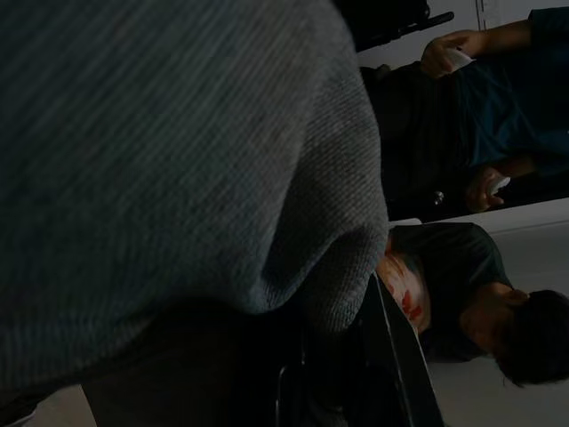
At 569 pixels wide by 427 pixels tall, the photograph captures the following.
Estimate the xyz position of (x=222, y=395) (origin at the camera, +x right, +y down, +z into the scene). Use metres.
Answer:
(-0.014, 0.040, 0.079)

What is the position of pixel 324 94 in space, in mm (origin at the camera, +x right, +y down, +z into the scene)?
(6, -19, 60)

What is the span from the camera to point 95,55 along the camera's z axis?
0.05 metres

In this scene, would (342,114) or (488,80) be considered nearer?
(342,114)

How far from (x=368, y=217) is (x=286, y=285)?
1.8cm

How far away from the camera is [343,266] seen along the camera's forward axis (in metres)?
0.07

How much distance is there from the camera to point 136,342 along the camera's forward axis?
0.199 feet

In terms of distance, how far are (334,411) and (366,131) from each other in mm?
57

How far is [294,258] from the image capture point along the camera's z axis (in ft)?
0.20

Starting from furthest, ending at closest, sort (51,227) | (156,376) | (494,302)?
(494,302) > (156,376) > (51,227)

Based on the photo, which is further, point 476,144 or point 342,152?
point 476,144

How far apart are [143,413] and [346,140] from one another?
3.26 inches

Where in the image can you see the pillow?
[170, 151]

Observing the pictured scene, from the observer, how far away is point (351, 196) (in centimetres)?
6.0

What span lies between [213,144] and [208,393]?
5.7cm

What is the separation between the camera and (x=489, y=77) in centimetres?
100.2

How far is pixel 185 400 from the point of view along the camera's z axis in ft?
0.27

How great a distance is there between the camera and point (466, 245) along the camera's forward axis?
3.152ft
